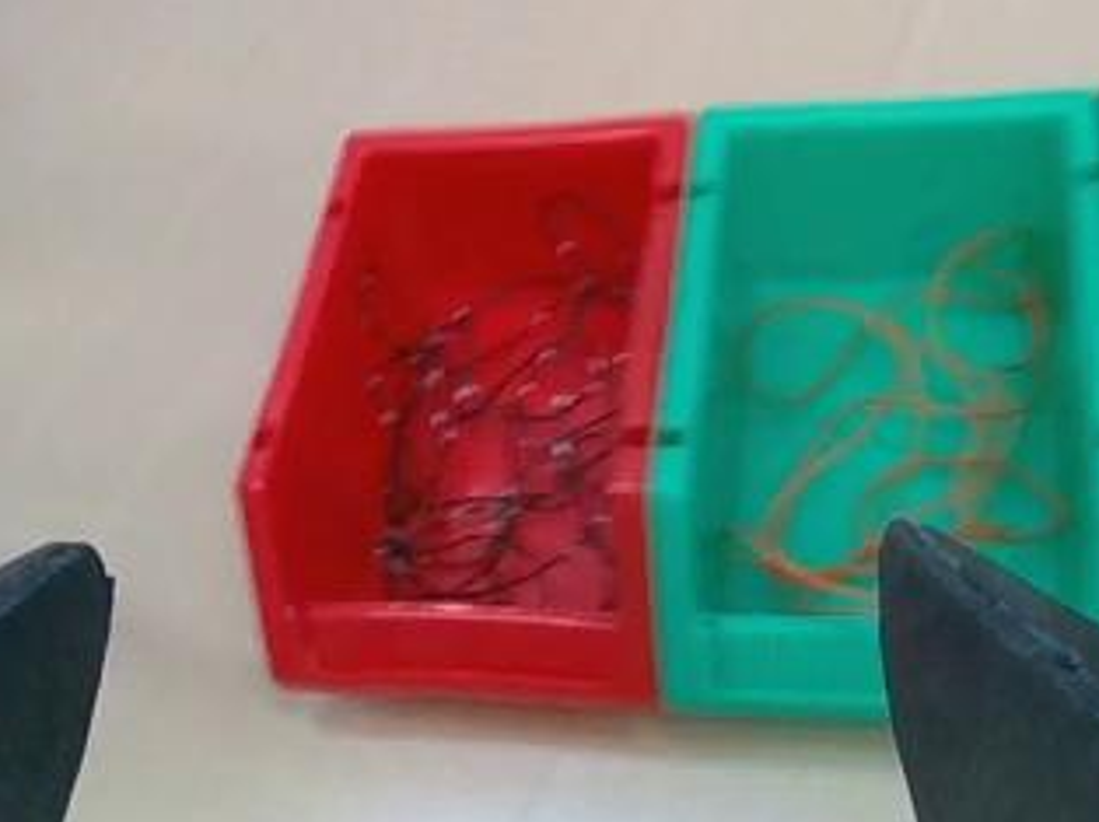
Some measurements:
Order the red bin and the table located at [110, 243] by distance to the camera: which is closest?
red bin
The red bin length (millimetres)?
181
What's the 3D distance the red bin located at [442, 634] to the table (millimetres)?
272
